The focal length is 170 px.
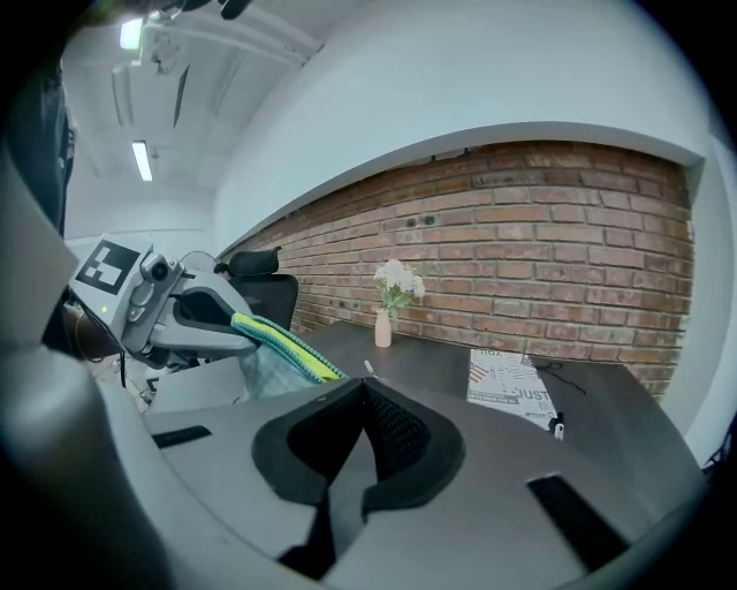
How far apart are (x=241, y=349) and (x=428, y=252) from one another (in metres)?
0.613

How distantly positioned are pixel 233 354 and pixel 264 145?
5.970 ft

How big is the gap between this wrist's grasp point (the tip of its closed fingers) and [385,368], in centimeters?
40.0

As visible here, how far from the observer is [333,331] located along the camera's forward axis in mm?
774

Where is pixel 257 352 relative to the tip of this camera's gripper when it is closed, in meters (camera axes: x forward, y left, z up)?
(0.043, 0.102, -0.005)

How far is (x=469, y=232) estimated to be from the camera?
509 millimetres

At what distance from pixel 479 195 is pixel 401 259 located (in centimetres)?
36.4

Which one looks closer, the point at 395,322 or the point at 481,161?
the point at 481,161

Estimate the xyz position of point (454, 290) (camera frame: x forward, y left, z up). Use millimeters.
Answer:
(567, -301, 6)

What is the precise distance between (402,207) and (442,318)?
0.453 meters

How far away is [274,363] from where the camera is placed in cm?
14.3

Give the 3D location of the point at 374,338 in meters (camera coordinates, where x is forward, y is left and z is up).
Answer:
(0.684, -0.029, -0.183)

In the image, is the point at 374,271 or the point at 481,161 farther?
the point at 374,271

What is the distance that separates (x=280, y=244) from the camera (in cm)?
128.0

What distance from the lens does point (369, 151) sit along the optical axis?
53.8cm

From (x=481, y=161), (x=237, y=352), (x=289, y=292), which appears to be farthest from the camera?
(x=289, y=292)

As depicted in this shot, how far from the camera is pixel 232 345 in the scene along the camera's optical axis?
12.7cm

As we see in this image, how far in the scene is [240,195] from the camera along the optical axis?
5.063 feet

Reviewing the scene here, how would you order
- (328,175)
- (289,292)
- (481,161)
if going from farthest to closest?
(289,292) > (328,175) > (481,161)

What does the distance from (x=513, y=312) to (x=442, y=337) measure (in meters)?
0.257

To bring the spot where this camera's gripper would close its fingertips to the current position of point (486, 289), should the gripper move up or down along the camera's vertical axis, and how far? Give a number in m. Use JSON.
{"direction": "up", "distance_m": 0.063}

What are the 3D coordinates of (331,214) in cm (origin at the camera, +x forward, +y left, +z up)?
(88.4, 19.8, 42.2)

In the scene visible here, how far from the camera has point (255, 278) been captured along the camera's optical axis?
88.6 cm

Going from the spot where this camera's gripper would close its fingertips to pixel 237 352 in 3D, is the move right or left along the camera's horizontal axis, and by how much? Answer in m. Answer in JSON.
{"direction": "left", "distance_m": 0.110}

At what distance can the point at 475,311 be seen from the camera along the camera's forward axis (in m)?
0.530

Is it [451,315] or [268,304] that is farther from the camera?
[268,304]

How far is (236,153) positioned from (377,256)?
2.808m
